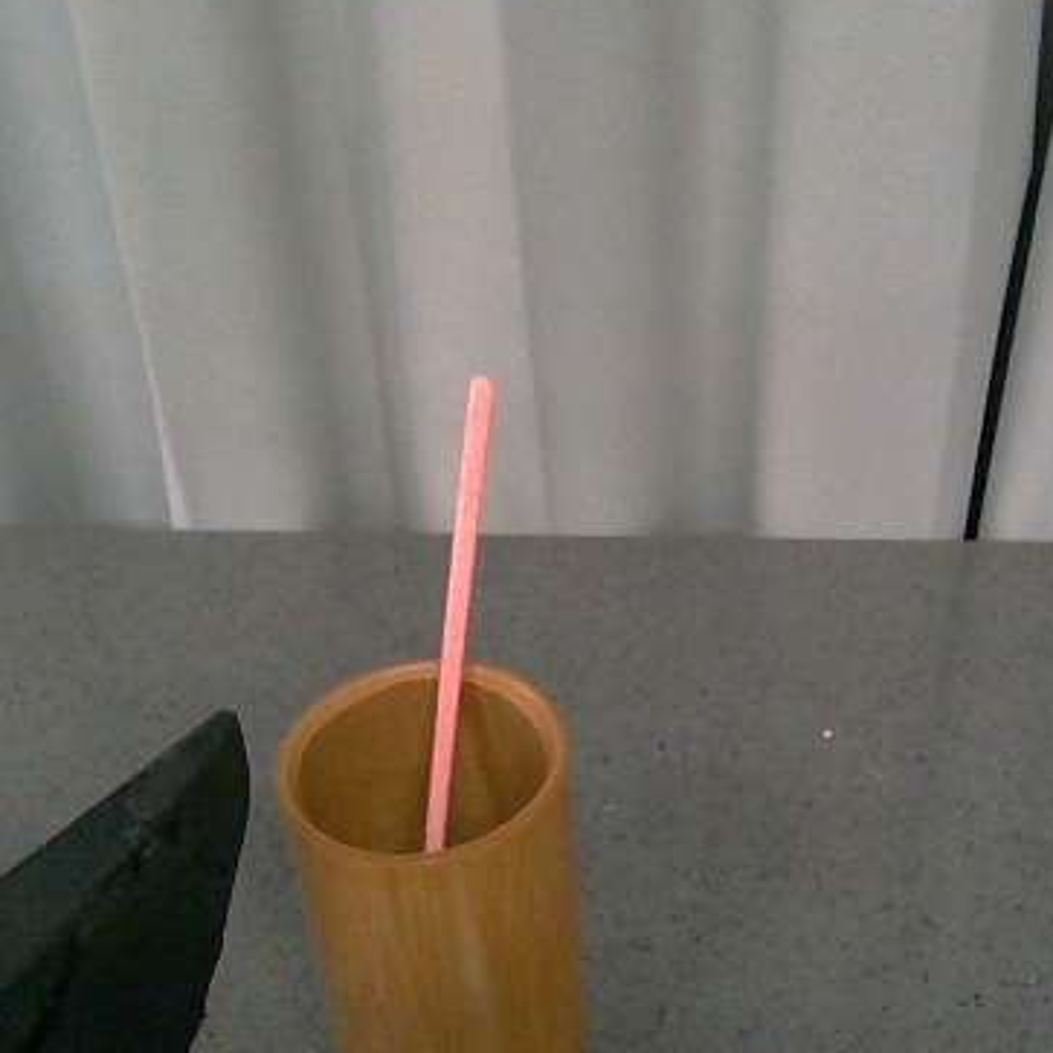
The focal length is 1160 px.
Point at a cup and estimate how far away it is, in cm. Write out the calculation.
Pixel: (445, 950)
Edge pixels: (313, 938), (577, 880)
Size in pixels = √((577 − 313)² + (938 − 880)²) = 270 px
True size ≈ 7.3 cm
Depth = focal length × true size / size in pixels = 1160 × 7.3 / 270 = 31.4 cm
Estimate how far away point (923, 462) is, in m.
0.634
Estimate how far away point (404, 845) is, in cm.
37.3
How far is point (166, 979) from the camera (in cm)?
8.6
